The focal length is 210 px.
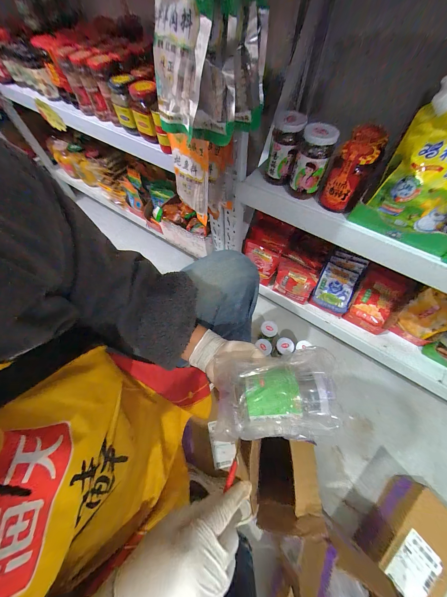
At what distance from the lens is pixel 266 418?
0.268 m

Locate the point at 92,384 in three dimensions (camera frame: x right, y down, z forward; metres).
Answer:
(-0.138, 0.090, 0.225)

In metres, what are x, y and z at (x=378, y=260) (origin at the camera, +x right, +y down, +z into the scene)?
(0.311, -0.076, 0.427)

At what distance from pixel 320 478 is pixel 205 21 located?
997mm

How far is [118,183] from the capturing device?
885mm

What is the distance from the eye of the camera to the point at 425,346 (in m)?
0.641

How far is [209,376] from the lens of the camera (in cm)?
34.5

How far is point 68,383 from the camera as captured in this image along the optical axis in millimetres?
208

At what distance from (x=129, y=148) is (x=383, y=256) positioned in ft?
2.395

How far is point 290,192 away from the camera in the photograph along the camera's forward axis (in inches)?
18.15

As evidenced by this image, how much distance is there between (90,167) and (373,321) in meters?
1.209

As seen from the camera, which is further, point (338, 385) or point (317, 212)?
point (338, 385)

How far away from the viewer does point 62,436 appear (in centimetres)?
18.1

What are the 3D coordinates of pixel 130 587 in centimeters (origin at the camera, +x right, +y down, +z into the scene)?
(-7.8, 24.2, 17.8)

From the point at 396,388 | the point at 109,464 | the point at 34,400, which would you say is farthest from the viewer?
the point at 396,388

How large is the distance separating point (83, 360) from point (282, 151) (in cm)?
47.7

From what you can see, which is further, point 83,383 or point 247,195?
point 247,195

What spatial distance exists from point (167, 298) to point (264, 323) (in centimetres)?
51.7

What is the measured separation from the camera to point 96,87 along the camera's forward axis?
1.853ft

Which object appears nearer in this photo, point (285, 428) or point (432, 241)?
point (285, 428)

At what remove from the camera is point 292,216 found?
473 mm

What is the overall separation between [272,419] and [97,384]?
210mm

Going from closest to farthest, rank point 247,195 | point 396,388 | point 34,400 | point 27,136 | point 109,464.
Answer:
1. point 34,400
2. point 109,464
3. point 247,195
4. point 396,388
5. point 27,136
